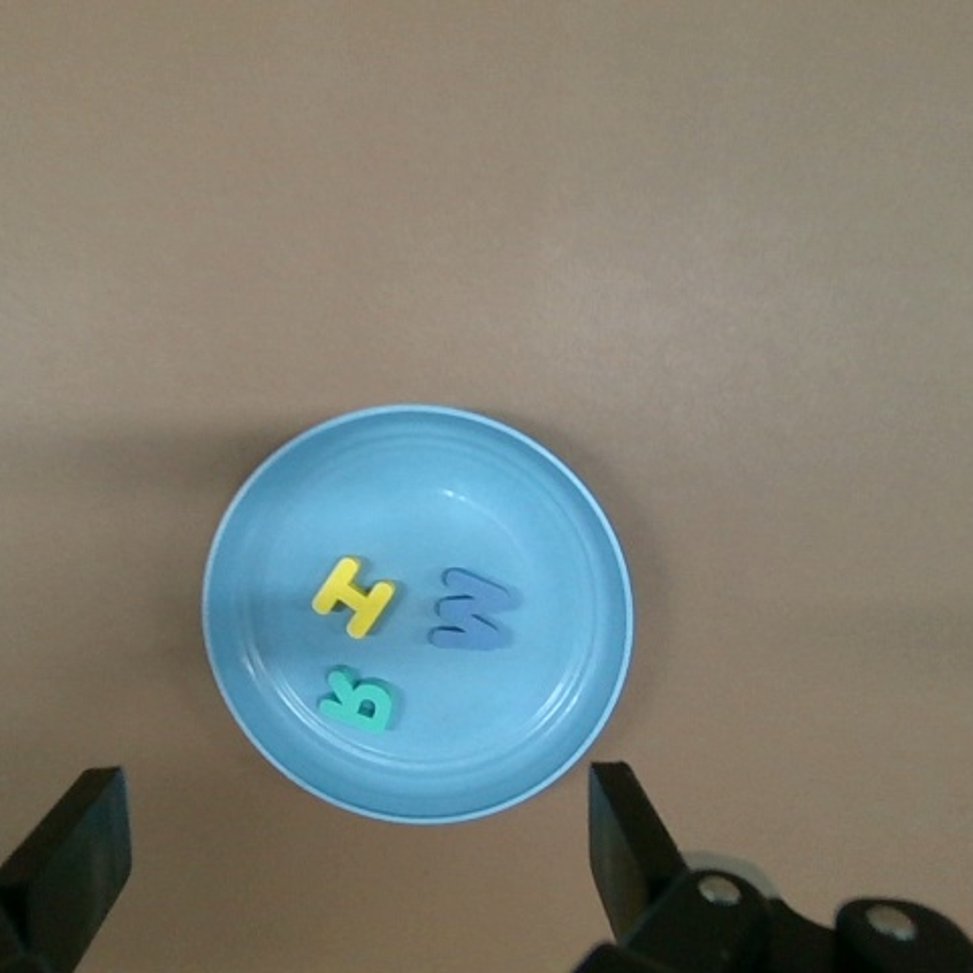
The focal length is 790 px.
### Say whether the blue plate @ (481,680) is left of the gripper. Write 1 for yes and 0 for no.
0

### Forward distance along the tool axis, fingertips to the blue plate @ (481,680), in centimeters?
20.6 centimeters

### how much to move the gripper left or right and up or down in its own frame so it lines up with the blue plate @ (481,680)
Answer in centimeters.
4.6 centimeters to the right / 5.6 centimeters down

